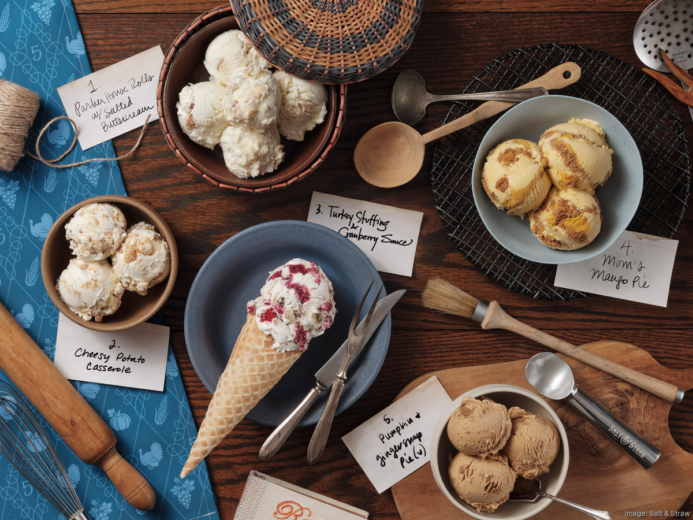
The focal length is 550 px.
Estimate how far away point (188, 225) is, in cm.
59.0
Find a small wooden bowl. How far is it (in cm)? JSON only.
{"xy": [213, 159], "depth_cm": 55.5}
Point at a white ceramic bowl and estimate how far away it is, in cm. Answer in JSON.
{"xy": [607, 194], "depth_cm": 56.3}
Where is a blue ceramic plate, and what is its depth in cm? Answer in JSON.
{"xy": [245, 284], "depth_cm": 58.3}
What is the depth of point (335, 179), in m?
0.590
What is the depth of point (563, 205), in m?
0.530
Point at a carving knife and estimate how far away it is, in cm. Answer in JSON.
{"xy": [326, 378], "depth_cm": 54.9}
